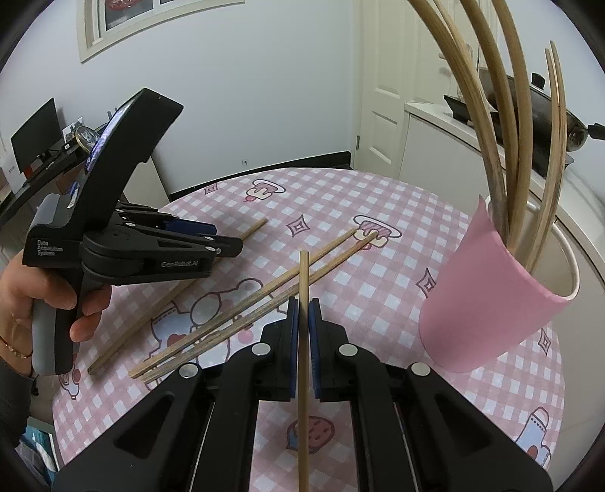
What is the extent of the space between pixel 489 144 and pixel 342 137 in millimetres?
1685

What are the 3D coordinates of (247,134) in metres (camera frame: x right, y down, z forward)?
(-0.341, -0.712, 1.338)

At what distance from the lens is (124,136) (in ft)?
0.26

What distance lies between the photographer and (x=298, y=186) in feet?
0.97

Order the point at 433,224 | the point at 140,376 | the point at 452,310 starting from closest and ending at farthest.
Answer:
the point at 452,310
the point at 140,376
the point at 433,224

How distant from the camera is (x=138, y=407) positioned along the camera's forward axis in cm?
4.4

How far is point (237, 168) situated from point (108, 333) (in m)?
1.48

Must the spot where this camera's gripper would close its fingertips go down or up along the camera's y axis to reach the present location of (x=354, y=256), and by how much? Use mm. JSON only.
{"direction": "up", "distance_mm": 28}

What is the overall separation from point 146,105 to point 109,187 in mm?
44

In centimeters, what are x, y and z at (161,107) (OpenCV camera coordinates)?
(-7.1, -7.1, 8.8)

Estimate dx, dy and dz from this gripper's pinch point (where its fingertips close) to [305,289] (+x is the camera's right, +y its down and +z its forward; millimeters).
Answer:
(1, -13, 1)

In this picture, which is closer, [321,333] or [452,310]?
[321,333]

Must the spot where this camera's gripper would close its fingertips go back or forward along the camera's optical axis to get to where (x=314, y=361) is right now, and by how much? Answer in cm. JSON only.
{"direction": "back", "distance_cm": 4.9}

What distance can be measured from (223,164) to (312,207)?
54.00 inches

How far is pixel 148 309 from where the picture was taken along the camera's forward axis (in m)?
0.18

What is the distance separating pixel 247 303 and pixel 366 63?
151.2 centimetres

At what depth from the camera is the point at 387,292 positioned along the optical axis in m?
0.18

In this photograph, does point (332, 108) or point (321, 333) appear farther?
point (332, 108)

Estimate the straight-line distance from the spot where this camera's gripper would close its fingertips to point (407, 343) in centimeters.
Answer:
8.9

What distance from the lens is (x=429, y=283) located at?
0.18 metres

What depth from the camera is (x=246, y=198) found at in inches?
11.23

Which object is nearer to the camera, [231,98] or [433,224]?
[433,224]

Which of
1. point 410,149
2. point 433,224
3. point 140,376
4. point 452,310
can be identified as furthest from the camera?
point 410,149

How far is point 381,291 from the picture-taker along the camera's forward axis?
0.18 meters

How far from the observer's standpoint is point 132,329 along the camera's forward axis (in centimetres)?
16.4

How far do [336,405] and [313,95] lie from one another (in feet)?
5.13

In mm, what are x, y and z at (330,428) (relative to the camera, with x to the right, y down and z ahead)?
(19, 116, 115)
